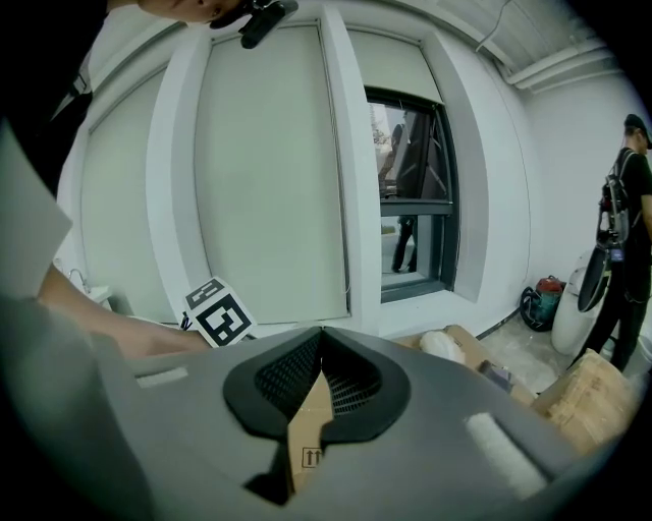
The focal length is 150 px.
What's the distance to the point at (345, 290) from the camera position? about 0.837 metres
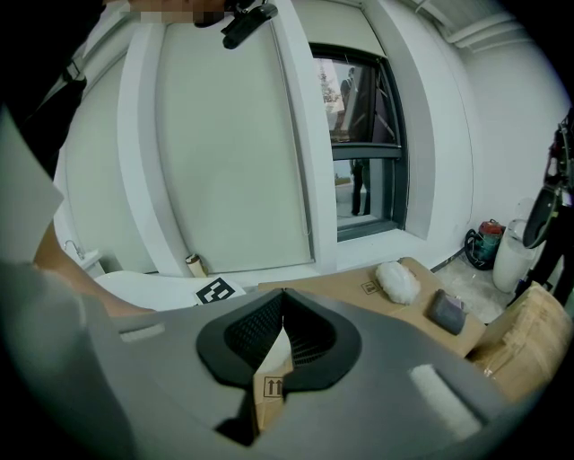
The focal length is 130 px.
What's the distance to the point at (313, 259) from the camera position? about 0.803 metres
